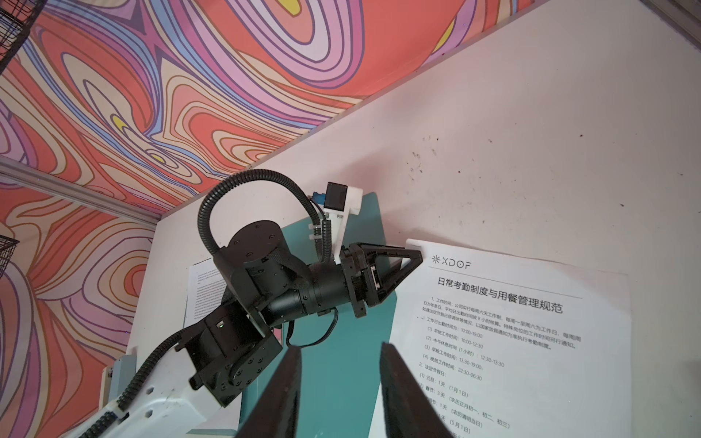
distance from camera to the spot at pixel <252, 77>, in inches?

18.7

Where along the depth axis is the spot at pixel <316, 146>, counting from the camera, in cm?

52.7

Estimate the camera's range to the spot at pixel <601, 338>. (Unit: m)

0.228

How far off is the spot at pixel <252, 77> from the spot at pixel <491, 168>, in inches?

17.3

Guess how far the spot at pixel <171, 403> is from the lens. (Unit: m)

0.216

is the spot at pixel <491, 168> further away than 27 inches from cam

Nope.

